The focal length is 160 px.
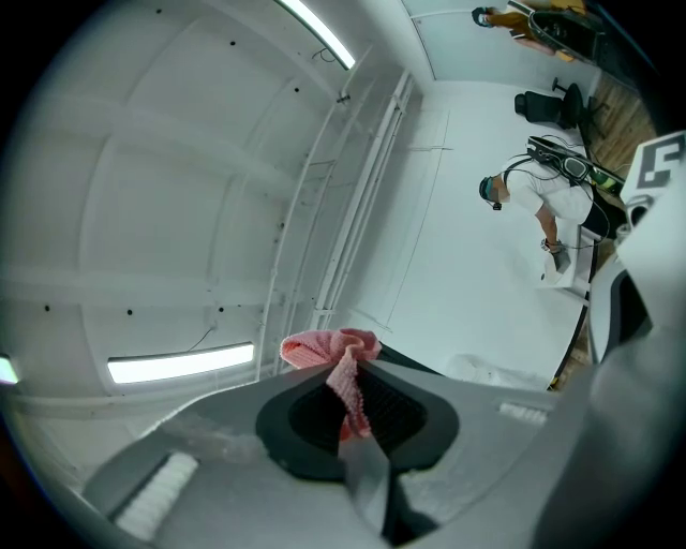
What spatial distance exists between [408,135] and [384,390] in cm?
298.2

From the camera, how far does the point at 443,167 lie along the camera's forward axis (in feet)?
5.38

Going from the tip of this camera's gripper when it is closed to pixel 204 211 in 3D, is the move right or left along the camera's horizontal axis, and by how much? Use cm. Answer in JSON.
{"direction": "left", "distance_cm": 152.6}

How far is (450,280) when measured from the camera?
1580mm

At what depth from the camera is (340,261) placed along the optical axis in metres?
1.75

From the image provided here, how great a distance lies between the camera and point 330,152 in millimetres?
1961

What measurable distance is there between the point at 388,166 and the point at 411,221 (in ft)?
3.12

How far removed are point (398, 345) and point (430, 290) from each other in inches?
30.39

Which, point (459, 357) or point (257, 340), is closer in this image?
point (459, 357)

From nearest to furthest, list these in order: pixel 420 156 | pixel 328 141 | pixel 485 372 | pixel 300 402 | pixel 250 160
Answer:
pixel 300 402, pixel 485 372, pixel 250 160, pixel 420 156, pixel 328 141

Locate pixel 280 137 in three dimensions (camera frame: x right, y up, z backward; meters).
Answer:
(-0.857, 1.784, -1.598)

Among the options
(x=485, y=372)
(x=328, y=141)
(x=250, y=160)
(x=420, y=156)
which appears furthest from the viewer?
(x=328, y=141)

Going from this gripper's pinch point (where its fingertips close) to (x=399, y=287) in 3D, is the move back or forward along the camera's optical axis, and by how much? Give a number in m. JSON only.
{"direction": "forward", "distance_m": 1.779}

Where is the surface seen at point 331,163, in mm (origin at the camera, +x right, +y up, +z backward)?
(-206, 1497, -1866)

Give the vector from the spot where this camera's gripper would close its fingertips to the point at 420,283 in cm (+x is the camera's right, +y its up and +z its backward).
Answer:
(82.9, -2.0, -164.7)

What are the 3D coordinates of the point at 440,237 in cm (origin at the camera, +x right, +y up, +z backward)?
(104.9, 45.1, -166.4)

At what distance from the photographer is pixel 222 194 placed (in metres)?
1.41

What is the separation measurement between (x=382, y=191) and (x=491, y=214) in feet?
4.60

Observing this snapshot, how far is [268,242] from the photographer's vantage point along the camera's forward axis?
2.04 metres

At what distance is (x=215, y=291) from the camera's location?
159.7 cm

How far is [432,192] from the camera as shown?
1.72 metres

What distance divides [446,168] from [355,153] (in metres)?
1.28

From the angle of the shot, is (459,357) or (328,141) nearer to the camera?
(459,357)

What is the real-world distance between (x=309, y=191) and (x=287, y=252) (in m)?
0.95

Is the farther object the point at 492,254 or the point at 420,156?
the point at 420,156

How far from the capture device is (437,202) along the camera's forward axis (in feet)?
5.52

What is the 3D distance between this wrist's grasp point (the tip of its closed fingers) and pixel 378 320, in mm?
1992
